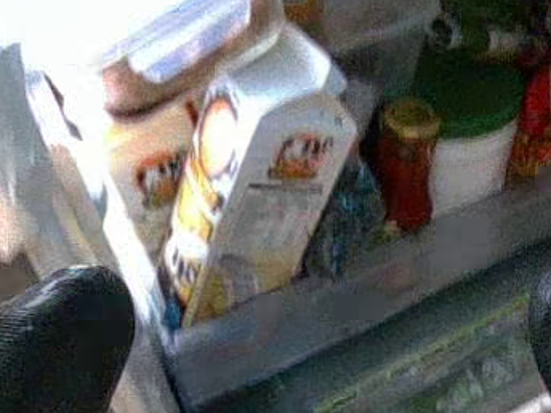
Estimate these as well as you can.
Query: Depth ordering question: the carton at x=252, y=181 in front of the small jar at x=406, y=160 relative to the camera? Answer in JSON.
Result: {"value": true}
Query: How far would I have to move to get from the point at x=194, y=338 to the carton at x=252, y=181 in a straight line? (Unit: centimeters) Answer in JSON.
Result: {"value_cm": 11.9}
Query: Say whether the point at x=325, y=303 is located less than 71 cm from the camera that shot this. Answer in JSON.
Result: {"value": true}
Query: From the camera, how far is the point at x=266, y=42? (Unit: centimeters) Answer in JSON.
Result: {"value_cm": 37.8}
